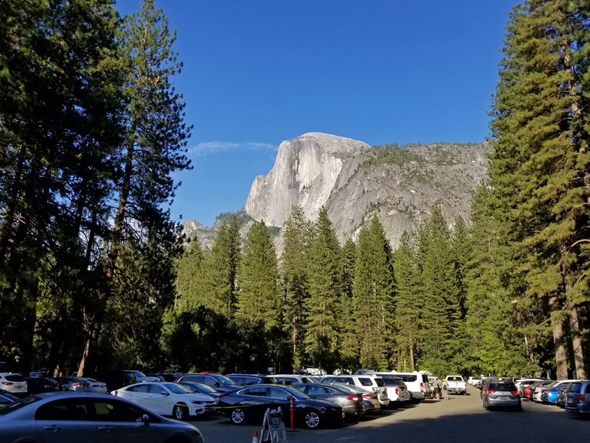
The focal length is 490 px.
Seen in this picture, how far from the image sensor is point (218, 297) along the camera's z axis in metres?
68.8

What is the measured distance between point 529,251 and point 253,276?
141ft

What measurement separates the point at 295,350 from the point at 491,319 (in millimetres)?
28364

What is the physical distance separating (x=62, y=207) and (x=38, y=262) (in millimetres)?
2149

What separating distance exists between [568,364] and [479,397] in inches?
329

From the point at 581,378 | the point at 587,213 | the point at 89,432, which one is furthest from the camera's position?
the point at 581,378

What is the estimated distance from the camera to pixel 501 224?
112ft

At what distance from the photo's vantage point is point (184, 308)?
4211 cm

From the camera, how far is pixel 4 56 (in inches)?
581

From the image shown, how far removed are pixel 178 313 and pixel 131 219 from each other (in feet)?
67.8

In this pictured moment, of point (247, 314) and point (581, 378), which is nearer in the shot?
point (581, 378)

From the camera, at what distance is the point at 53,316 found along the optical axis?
27.5 m

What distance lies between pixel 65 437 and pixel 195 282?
7269 centimetres

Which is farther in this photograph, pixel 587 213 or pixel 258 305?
pixel 258 305

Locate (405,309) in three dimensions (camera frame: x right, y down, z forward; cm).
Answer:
(1571, 1255, 7097)

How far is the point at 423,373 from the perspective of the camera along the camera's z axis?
3225cm

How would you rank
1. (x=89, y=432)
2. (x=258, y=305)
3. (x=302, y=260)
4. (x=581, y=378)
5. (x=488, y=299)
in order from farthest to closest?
(x=302, y=260) → (x=258, y=305) → (x=488, y=299) → (x=581, y=378) → (x=89, y=432)

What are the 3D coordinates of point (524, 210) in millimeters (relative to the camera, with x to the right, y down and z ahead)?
(12616, -598, 27318)

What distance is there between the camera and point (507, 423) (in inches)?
685

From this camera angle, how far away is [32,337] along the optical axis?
25558mm

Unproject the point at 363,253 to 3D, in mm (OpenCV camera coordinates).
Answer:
(10433, 4820, 75558)

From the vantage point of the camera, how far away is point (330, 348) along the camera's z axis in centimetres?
6353

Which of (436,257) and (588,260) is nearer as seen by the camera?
(588,260)
